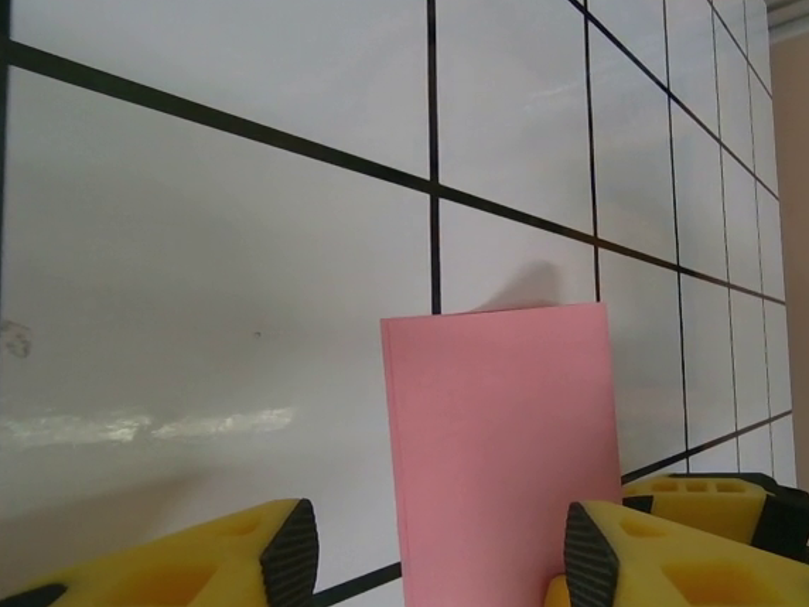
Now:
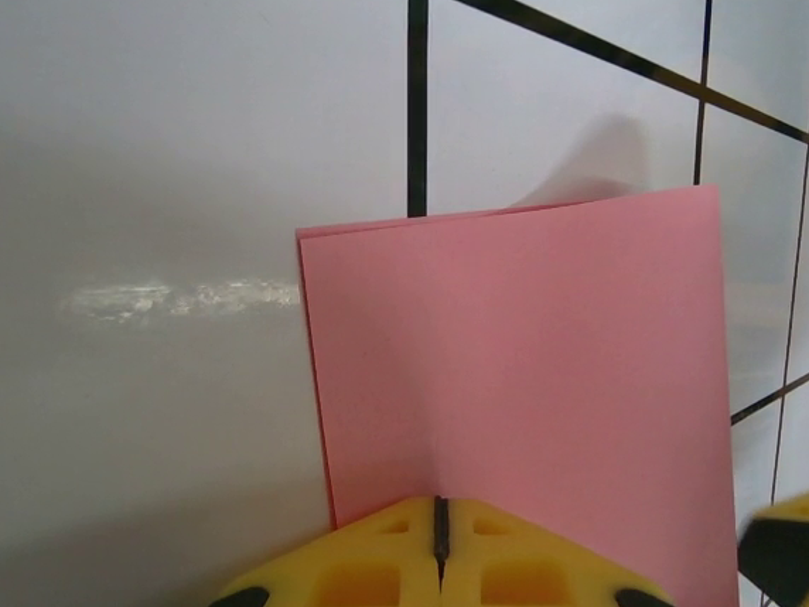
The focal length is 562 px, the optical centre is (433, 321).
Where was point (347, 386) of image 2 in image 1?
[402, 408]
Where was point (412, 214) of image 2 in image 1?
[434, 312]
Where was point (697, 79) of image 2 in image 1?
[591, 233]
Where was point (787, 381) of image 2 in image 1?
[689, 446]
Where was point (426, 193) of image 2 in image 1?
[440, 302]
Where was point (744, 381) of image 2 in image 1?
[652, 441]
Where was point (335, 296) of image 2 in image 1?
[397, 357]
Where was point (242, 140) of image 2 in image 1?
[358, 276]
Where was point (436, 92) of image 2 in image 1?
[443, 249]
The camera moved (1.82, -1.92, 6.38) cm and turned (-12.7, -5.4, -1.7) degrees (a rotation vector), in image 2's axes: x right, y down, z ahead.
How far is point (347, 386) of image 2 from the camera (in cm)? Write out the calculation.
In image 1: (402, 408)
Lens distortion: small
Corrected for the turn = (402, 408) rotated by (12.7, 5.4, 1.7) degrees = (455, 282)
Shift in x = 455 - 347 = 108 px
Pixels from centre = 455 - 433 = 22 px
Depth = (focal length * move right - pixels from centre * move ahead) / shift = (562 * 1.82 - 22 * 6.38) / 108 = (1022.84 - 140.36) / 108 = 882.48 / 108 = 8.2 cm
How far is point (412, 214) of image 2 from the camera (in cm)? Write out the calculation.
In image 1: (434, 312)
Lens distortion: small
Corrected for the turn = (434, 312) rotated by (12.7, 5.4, 1.7) degrees = (490, 185)
Shift in x = 490 - 412 = 78 px
Pixels from centre = 490 - 433 = 57 px
Depth = (focal length * move right - pixels from centre * move ahead) / shift = (562 * 1.82 - 57 * 6.38) / 78 = (1022.84 - 363.66) / 78 = 659.18 / 78 = 8.5 cm
